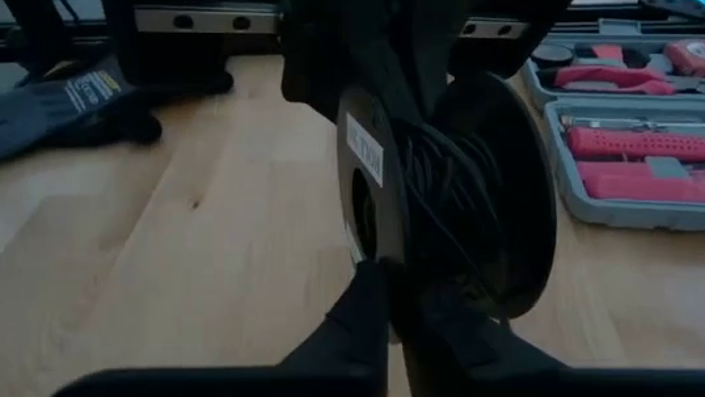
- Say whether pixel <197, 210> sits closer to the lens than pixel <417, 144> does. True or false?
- False.
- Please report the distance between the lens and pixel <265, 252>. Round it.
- It's 28 cm away.
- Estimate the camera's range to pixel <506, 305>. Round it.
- Estimated at 12 cm.
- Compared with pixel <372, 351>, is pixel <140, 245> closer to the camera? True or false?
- False.
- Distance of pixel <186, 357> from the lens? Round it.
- I'd estimate 23 cm.
